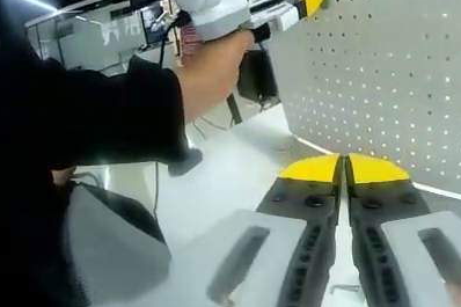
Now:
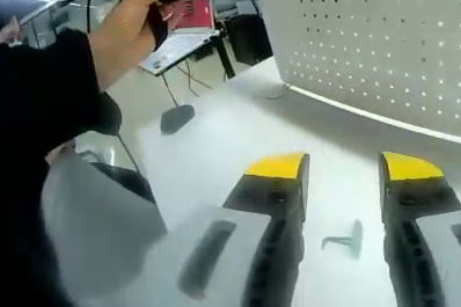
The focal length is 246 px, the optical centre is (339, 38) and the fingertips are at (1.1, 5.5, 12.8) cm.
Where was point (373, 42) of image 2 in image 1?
[381, 94]
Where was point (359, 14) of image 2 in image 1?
[368, 66]
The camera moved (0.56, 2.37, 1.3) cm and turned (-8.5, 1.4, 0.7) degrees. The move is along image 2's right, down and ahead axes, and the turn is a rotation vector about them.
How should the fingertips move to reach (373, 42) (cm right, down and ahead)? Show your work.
Same point in image 1: (381, 94)
Lens distortion: too large to triangulate
Estimated depth ≈ 34.0 cm
Right of the camera = (x − centre x) × depth ÷ focal length = (373 − 339) × 34.0 ÷ 246 = 4.7 cm
Down from the camera = (y − centre y) × depth ÷ focal length = (42 − 38) × 34.0 ÷ 246 = 0.6 cm
Offset = (right, down, depth) − fingertips = (4.7, 0.6, 34.0) − (1.1, 5.5, 12.8) = (3.6, -4.9, 21.2) cm
If I closed now, would that point be between the fingertips? no
